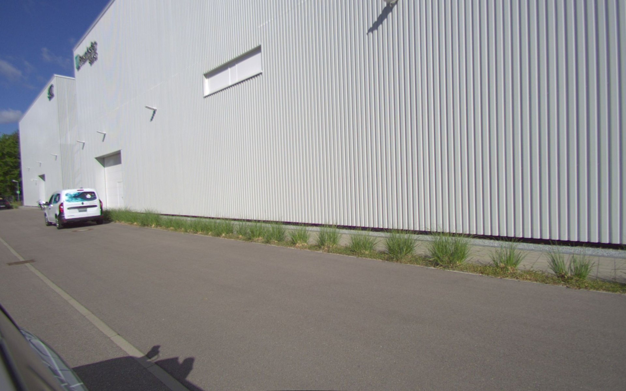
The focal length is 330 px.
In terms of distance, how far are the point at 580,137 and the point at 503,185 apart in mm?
1529

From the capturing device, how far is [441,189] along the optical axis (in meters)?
7.79

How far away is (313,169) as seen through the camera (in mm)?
10523

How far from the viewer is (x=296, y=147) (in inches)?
434

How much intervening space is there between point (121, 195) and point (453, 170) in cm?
2473

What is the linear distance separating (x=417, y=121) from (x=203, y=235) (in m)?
7.30

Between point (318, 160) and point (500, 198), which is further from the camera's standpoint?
point (318, 160)

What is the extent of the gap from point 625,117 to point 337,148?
624 cm

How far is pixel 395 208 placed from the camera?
28.2 feet

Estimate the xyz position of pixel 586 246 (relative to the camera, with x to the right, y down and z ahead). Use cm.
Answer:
(522, 95, 610)

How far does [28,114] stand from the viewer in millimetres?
49616

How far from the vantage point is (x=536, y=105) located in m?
6.49

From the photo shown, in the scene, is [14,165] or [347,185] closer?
[347,185]

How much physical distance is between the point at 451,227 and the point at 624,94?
3816 millimetres

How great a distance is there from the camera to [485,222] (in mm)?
7155

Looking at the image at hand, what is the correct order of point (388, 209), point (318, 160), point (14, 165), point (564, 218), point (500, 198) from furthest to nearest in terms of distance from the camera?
point (14, 165) → point (318, 160) → point (388, 209) → point (500, 198) → point (564, 218)

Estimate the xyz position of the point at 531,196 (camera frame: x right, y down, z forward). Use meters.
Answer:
(4.53, 0.04, 6.59)

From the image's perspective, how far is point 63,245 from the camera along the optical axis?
10.8m

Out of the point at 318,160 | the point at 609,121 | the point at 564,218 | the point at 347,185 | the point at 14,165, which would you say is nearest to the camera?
the point at 609,121

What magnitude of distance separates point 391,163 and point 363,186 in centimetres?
106

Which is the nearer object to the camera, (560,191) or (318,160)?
(560,191)

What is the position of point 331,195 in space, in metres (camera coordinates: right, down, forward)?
(0.72, 0.03, 10.08)

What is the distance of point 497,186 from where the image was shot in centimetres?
696
